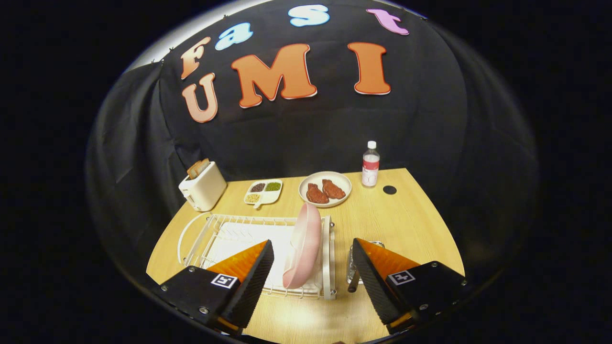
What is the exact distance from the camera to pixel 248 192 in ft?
2.035

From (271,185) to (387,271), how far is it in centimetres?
61.2

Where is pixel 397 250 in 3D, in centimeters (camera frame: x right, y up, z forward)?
(22.2, -21.3, 31.8)

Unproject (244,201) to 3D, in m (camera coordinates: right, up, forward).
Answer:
(-0.269, -0.109, 0.586)

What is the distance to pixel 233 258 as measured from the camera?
9.6 centimetres

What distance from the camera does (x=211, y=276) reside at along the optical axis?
60 mm

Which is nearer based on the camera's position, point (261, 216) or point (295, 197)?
point (261, 216)

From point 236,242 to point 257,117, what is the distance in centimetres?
57.5

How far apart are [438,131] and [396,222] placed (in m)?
0.540

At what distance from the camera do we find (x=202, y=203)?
51.9 centimetres

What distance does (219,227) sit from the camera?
1.480 ft

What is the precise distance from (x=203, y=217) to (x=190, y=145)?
1.943ft

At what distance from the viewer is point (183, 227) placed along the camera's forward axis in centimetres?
46.8

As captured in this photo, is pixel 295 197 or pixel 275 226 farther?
pixel 295 197

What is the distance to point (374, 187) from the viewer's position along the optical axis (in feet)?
1.861

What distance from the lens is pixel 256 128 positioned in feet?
2.135

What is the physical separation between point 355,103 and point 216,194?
730mm

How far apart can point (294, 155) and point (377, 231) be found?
507mm

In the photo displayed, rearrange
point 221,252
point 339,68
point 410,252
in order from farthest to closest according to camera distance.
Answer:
point 339,68 > point 221,252 > point 410,252

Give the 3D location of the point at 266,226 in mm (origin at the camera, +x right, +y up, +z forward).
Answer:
(-137, -169, 448)

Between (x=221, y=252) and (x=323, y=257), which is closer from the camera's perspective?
(x=323, y=257)

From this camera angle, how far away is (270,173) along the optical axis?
31.31 inches

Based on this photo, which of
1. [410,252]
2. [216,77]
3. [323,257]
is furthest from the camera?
[216,77]
